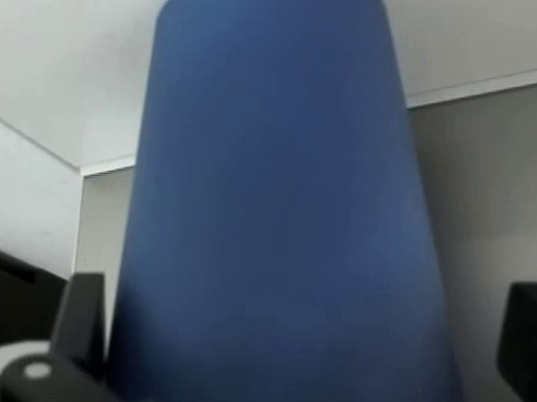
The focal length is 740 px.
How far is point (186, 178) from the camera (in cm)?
14.9
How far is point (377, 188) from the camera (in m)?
0.146
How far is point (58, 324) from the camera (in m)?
0.133
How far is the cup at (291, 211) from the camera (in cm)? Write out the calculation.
Real size ≈ 6.2 cm
Edge pixels: (129, 218), (425, 206)
Apparent size = √((425 − 129)² + (218 − 206)²) = 296 px
Depth = focal length × real size ÷ apparent size = 740 × 6.2 ÷ 296 = 15.5 cm
